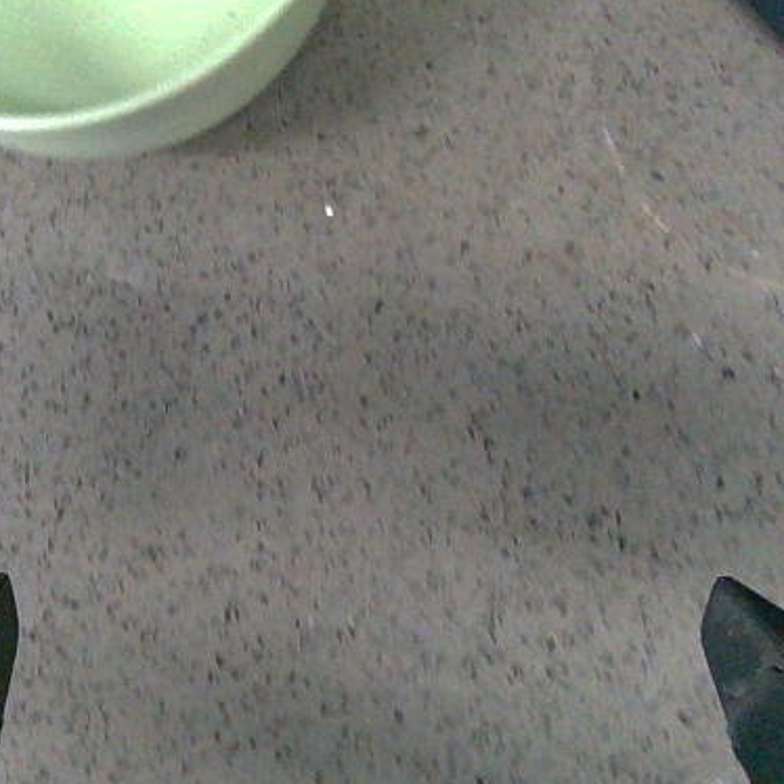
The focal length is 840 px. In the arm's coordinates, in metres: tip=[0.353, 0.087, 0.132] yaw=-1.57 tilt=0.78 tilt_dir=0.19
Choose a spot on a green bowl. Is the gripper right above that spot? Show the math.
Green bowl: at (74, 28)
Spot straight below the gripper: (383, 606)
Offset right in the image ≈ -0.086 m
Offset up in the image ≈ 0.166 m
Image right, in the arm's axes = (cos(yaw), sin(yaw)) = (cos(-1.57), sin(-1.57)) = (0.001, -1.000)
Image up, in the arm's axes = (-sin(yaw), cos(yaw)) = (1.000, 0.001)
Move = offset right × image right + offset up × image up = -0.086 × (0.001, -1.000) + 0.166 × (1.000, 0.001) = (0.166, 0.086) m
New position = tip + move = (0.353, 0.087) + (0.166, 0.086) = (0.519, 0.173) m
Distance to move = √(0.166² + 0.086²) = 0.187 m
Lined up (within 0.02 m)? 0.187 ≥ 0.02, so no
